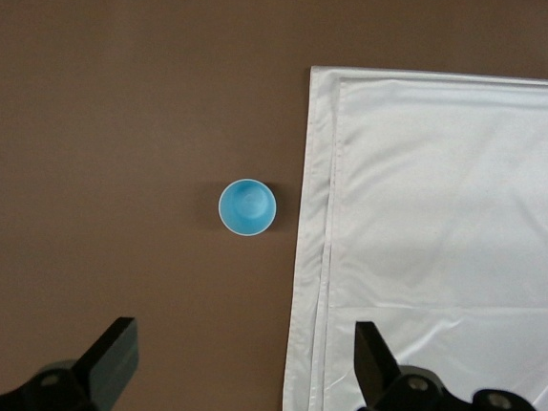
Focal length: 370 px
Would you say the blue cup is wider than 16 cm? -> no
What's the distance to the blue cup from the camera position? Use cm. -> 57.5 cm
